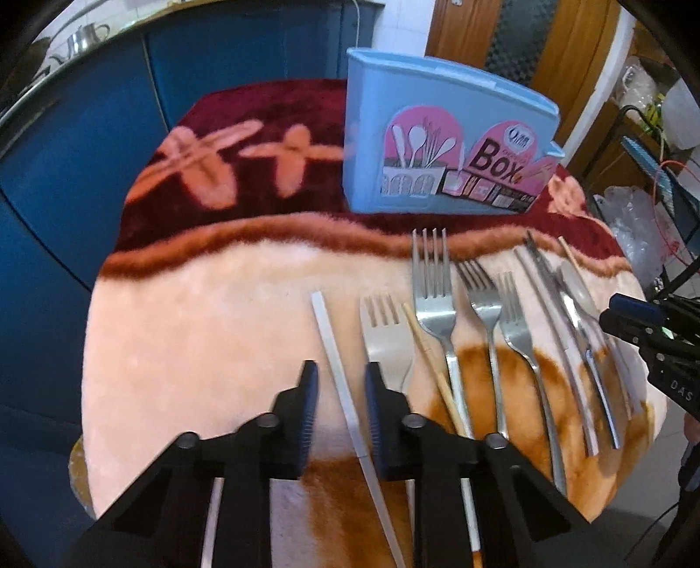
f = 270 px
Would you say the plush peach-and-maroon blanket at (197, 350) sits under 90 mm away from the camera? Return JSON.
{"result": false}
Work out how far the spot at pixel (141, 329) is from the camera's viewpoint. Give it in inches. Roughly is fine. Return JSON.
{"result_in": 5}
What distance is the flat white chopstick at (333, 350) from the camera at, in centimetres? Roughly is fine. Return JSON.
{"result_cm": 14}
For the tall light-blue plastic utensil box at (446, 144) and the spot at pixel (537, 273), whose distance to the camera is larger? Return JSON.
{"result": "spot at pixel (537, 273)"}
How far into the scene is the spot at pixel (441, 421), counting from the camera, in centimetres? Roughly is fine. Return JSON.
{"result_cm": 13}
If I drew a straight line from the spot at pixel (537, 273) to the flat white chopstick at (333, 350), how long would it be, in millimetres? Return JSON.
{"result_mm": 169}
